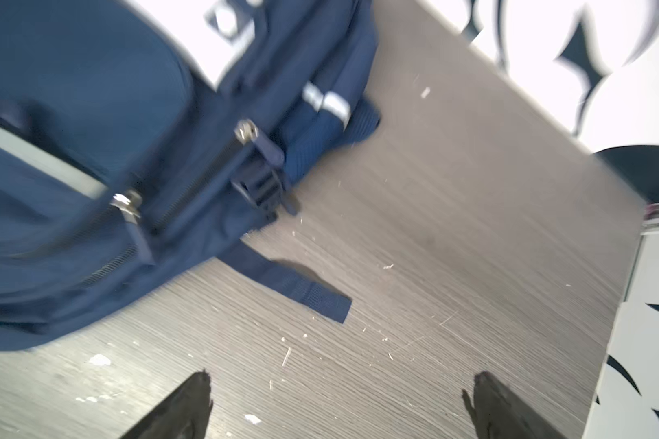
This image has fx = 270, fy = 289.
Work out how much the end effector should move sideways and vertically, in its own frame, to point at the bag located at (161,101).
left by 14.4 centimeters / up by 7.3 centimeters
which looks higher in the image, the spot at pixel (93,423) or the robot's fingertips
the robot's fingertips
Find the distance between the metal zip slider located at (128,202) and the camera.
19.9 centimeters
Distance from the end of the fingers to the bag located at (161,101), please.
23.9 centimeters
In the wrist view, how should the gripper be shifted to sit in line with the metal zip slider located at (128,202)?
left by 15.6 centimeters / up by 1.3 centimeters
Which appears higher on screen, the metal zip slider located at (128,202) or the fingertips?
the metal zip slider located at (128,202)
